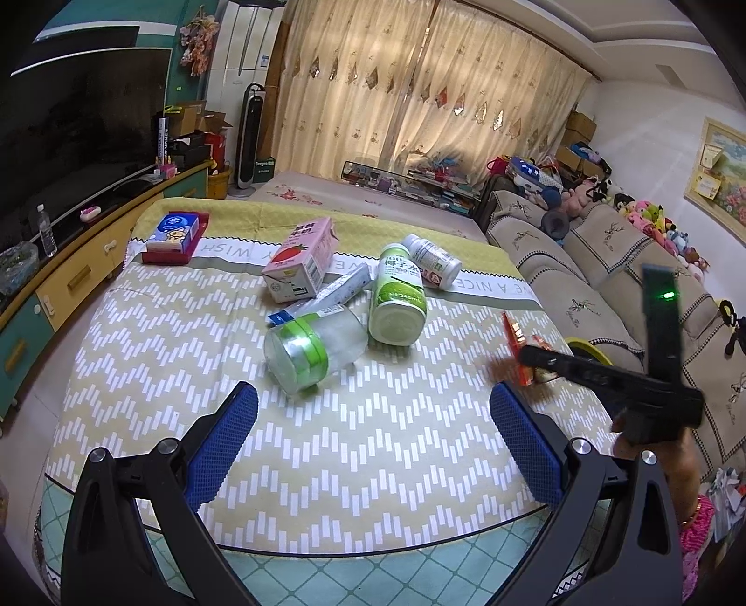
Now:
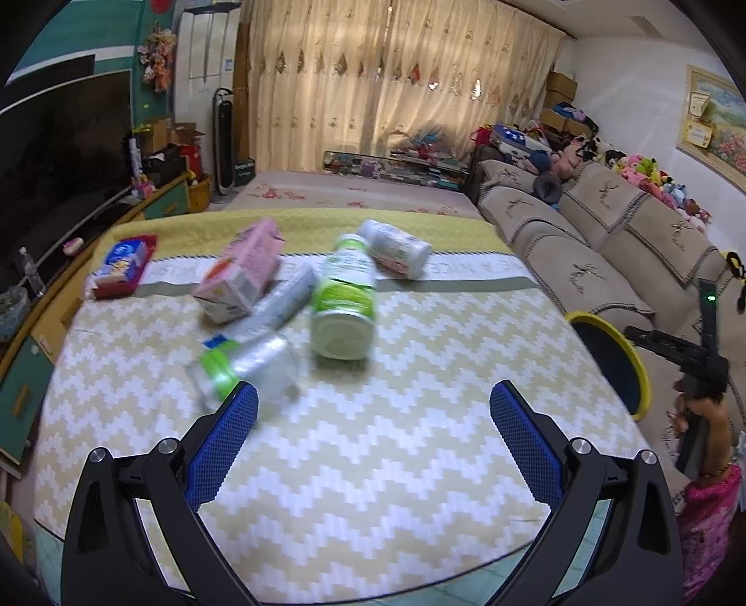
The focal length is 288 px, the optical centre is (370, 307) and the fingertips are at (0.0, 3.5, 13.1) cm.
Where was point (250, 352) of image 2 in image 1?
[333, 324]
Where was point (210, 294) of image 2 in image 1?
[281, 274]
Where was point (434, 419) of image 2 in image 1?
[463, 400]
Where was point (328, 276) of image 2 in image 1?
[388, 274]
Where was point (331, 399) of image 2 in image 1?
[382, 376]
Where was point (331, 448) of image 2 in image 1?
[383, 415]
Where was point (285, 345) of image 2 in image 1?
[360, 323]
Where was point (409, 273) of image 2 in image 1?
[441, 284]
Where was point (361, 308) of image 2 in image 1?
[418, 303]
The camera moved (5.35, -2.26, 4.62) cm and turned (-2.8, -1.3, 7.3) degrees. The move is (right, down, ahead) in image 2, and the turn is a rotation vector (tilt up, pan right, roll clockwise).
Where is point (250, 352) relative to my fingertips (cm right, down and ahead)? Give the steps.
Same point in image 1: (333, 324)
Lens distortion: too large to triangulate
Depth: about 16.9 cm
Right of the camera: about -7.5 cm
Down from the camera: about 2.8 cm
Offset = (right, down, depth) - fingertips = (-7.5, 2.8, 16.9) - (0.0, 3.5, 13.1) = (-7.5, -0.7, 3.8) cm
Is that point where the fingertips would close? no
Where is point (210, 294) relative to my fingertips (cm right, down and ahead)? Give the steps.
Same point in image 1: (281, 274)
Lens distortion: too large to triangulate
Depth: about 21.9 cm
Right of the camera: about -13.6 cm
Down from the camera: about -1.1 cm
Offset = (right, down, depth) - fingertips = (-13.6, -1.1, 21.9) - (0.0, 3.5, 13.1) = (-13.6, -4.6, 8.8) cm
Is that point where the fingertips would close? no
